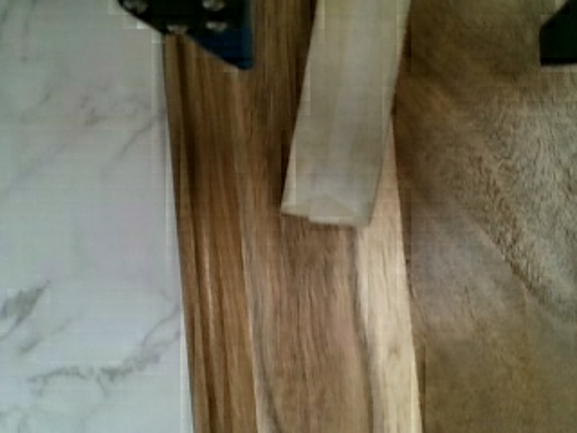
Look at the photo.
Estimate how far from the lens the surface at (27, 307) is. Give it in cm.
26.0
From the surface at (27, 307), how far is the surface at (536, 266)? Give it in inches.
8.7
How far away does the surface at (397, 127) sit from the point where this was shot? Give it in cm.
21.4
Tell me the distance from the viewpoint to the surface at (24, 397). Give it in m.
0.261
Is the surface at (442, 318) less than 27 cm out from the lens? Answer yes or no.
yes
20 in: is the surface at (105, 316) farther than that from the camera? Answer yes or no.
no
